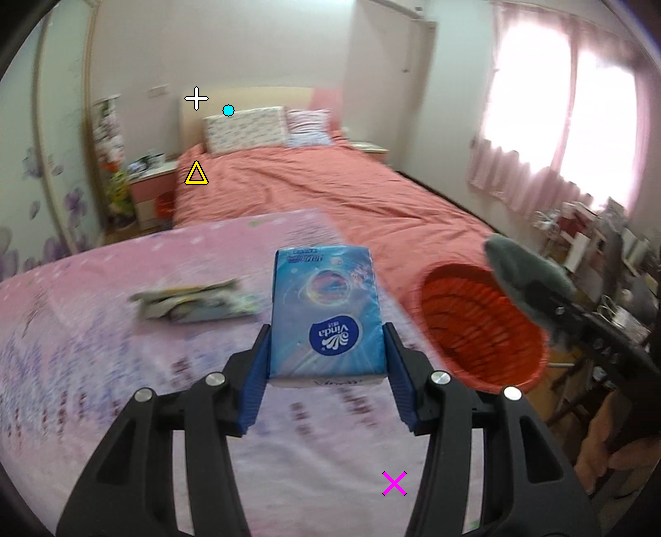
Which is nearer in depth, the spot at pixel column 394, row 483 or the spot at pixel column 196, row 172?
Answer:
spot at pixel column 394, row 483
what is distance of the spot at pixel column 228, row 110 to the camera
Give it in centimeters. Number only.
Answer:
162.8
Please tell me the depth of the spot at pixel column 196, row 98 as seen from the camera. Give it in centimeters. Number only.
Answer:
145.3
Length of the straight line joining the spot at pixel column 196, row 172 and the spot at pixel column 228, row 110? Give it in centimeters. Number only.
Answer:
76.0
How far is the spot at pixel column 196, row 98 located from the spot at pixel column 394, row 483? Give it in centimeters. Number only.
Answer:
228.3
